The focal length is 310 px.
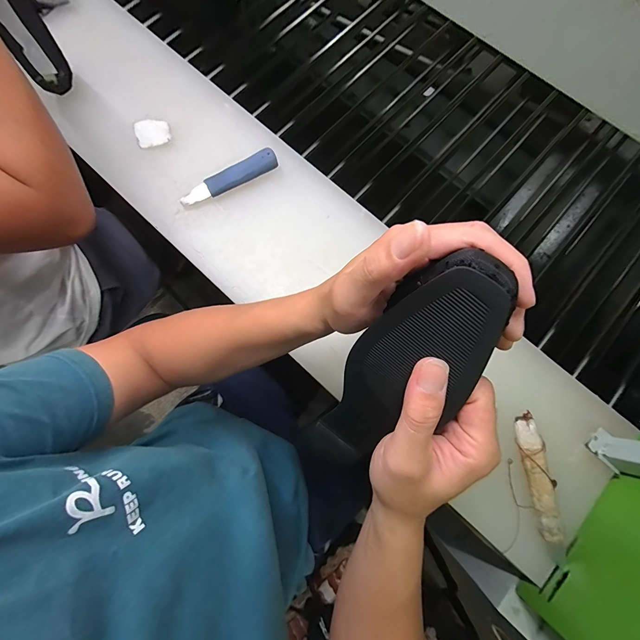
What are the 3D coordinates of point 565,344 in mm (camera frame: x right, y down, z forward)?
(382, 39, 489)

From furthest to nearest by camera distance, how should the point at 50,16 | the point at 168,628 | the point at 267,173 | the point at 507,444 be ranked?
the point at 50,16, the point at 267,173, the point at 507,444, the point at 168,628

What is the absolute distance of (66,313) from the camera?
0.529 metres

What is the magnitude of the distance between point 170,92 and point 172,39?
21.8 cm

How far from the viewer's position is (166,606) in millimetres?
212

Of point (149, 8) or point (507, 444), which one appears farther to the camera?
point (149, 8)

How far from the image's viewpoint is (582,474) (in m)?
0.402

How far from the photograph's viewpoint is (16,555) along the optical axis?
178mm

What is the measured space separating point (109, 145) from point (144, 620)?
0.593 m

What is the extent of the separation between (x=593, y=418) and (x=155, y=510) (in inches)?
20.32

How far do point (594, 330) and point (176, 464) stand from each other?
601 millimetres

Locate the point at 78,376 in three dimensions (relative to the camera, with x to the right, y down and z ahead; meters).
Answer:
(-0.210, 0.049, 0.274)

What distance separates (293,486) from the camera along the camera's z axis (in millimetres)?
453

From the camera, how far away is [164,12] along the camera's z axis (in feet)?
2.111

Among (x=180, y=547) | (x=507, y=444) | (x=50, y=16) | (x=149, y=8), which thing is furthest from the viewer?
(x=149, y=8)

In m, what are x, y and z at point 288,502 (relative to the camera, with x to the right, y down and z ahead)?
(-0.043, 0.252, 0.435)

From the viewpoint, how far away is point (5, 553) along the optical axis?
176mm

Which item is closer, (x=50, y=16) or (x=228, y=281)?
(x=228, y=281)

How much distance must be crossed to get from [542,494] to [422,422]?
1.039 ft

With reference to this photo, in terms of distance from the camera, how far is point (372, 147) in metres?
0.809

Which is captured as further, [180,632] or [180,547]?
[180,547]

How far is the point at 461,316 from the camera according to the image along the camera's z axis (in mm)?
180

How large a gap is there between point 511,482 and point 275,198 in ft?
1.660
